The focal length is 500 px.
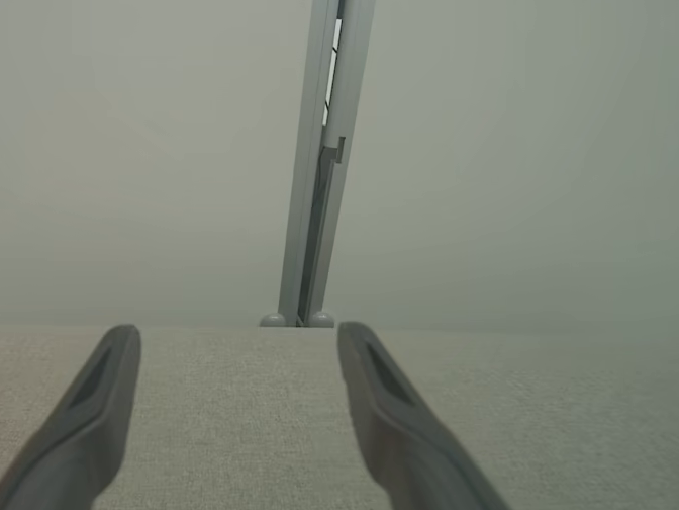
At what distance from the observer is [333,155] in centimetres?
68.0

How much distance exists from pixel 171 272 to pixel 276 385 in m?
0.385

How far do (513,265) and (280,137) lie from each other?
40.0 cm

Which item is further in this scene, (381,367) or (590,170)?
(590,170)

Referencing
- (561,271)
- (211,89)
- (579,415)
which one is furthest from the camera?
(561,271)

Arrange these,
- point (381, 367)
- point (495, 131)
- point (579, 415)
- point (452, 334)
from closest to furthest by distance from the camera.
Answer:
point (381, 367), point (579, 415), point (452, 334), point (495, 131)

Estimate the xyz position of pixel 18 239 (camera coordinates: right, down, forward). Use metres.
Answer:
(-0.426, -0.025, 0.602)

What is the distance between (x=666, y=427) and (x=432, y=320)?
1.445ft

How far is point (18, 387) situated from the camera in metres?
0.293

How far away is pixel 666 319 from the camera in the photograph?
0.879 metres

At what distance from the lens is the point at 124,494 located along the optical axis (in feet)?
0.739

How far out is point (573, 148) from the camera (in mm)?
743

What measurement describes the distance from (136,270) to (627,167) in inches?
27.40

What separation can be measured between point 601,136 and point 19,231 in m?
0.790

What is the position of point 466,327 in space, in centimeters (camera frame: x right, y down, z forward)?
(19.7, 11.5, 81.8)

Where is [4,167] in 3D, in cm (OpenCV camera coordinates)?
(-41.8, -11.4, 56.9)

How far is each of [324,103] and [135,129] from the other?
239 mm

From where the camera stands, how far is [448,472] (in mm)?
69

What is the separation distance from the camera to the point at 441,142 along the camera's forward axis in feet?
2.307

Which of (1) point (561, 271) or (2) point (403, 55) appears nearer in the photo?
(2) point (403, 55)

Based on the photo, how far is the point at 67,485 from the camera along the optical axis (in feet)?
0.197

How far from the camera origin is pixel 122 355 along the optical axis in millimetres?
83

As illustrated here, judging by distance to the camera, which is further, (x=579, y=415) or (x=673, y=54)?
(x=673, y=54)
